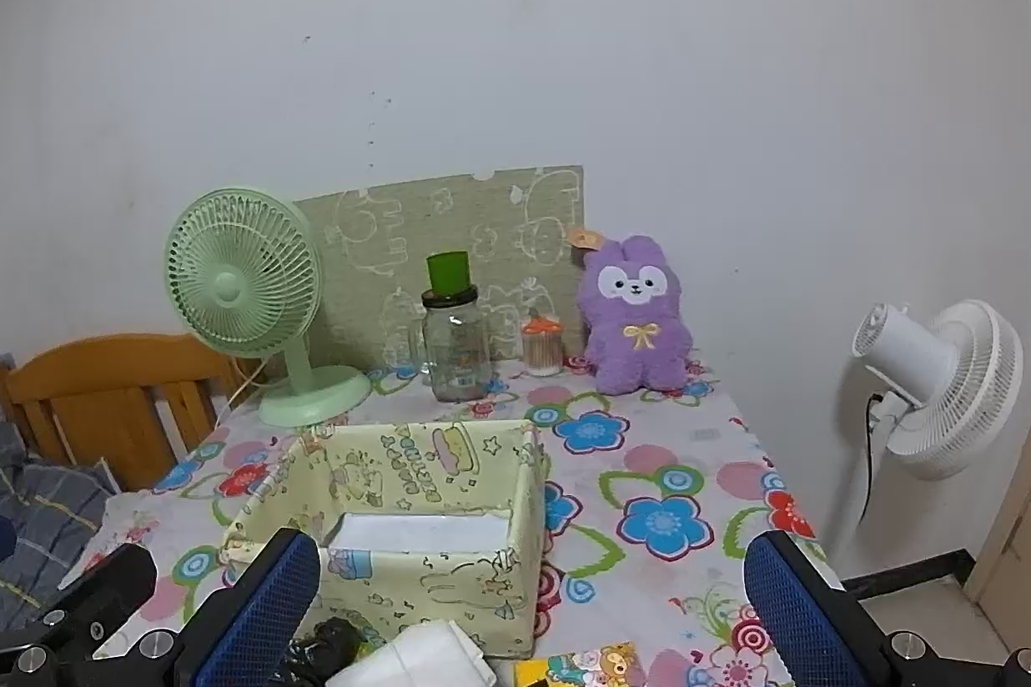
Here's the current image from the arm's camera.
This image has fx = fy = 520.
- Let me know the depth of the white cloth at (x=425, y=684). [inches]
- Around 9.1 in.
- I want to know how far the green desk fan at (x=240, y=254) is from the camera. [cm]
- The camera is 49.9 cm from the green desk fan at (x=240, y=254).
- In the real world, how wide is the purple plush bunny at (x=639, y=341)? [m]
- Around 0.120 m, I'd say.
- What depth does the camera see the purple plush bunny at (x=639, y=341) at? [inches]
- Looks like 24.5 in.
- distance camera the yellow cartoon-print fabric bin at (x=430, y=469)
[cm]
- About 41.2 cm from the camera.
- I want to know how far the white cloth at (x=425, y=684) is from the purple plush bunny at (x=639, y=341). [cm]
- ~48.1 cm
